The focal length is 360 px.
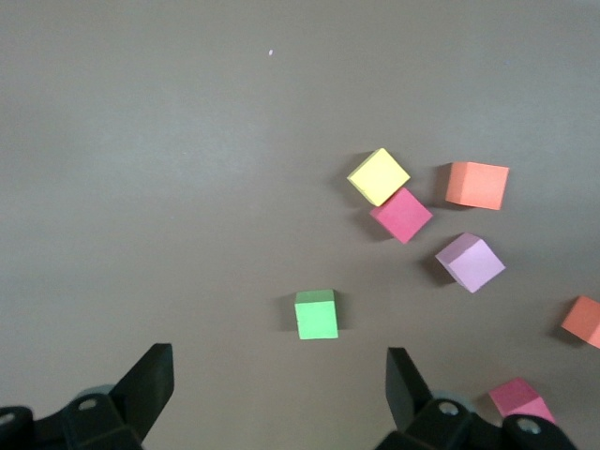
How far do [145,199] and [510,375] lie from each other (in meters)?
0.690

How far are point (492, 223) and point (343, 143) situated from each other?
275 millimetres

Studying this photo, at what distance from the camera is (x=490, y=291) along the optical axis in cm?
60.4

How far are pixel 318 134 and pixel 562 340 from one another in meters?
0.540

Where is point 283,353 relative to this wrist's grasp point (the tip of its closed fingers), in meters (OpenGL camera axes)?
(-0.023, -0.155, -0.466)

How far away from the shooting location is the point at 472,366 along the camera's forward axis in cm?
62.4

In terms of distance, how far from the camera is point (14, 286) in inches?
24.67

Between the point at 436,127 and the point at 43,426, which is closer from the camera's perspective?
the point at 43,426

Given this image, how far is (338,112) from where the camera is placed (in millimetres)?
567

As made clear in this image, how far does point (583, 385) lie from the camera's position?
0.623 meters

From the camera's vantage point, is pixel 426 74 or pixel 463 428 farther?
pixel 426 74

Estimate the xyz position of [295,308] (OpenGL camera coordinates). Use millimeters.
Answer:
(-11, -122, -557)

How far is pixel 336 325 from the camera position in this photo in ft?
1.826

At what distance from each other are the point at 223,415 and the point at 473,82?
70.1 cm

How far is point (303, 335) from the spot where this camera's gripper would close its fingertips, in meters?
0.410

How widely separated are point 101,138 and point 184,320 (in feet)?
1.084

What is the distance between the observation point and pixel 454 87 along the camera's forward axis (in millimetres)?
557

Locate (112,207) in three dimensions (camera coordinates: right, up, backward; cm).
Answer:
(-31.7, 3.6, -60.1)

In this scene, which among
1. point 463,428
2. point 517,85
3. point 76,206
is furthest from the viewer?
point 76,206

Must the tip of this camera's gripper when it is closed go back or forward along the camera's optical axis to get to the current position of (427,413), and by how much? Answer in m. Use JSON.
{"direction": "back", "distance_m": 0.060}

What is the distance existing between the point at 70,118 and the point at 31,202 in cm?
15.8

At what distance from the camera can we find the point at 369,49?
55.2cm

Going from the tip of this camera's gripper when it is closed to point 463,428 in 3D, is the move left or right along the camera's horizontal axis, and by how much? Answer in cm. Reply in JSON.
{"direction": "right", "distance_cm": 5.3}

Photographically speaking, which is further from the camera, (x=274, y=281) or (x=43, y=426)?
(x=274, y=281)

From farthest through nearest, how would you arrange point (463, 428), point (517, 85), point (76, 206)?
1. point (76, 206)
2. point (517, 85)
3. point (463, 428)

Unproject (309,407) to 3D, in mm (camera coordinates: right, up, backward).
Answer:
(12, -318, -644)

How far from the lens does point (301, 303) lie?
555 millimetres
